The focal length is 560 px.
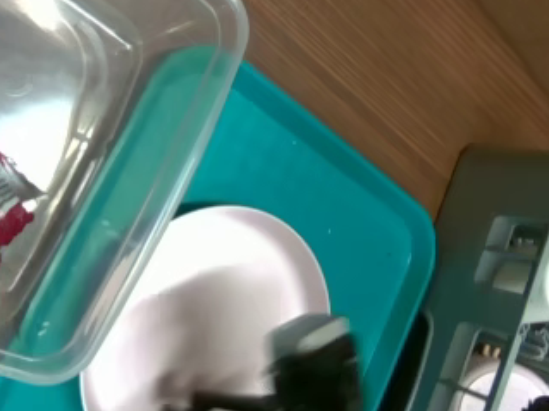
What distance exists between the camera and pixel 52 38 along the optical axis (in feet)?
0.981

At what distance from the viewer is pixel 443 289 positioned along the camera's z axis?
48.8cm

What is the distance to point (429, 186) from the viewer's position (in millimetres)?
510

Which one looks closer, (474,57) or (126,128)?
(126,128)

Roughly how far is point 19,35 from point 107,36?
0.047 metres

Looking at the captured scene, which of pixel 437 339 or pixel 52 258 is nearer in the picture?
pixel 52 258

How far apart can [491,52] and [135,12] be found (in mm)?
382

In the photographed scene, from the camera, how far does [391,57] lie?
0.468 metres

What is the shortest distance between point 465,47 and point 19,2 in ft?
1.290

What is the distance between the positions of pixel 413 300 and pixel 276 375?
9.65 inches

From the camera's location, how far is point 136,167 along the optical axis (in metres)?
0.290

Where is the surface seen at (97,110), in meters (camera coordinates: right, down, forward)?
(-0.101, -0.054, 0.315)

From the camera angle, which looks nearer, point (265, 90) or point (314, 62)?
point (265, 90)

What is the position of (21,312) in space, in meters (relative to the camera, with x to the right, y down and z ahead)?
(-0.136, 0.057, 0.294)

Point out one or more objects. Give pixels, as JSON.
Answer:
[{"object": "clear tub", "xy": [224, 35]}]

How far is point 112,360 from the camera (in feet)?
1.098

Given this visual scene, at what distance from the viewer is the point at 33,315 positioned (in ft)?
0.968

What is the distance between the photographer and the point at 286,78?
40.3 centimetres
